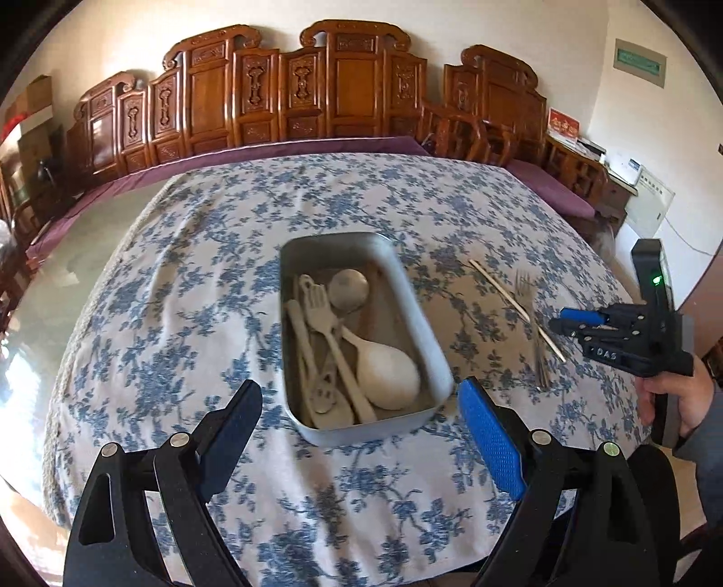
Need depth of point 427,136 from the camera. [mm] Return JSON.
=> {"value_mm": 1097}
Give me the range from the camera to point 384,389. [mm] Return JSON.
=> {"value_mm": 226}
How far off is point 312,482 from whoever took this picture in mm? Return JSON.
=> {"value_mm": 184}
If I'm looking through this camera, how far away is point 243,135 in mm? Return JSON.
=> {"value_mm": 1052}
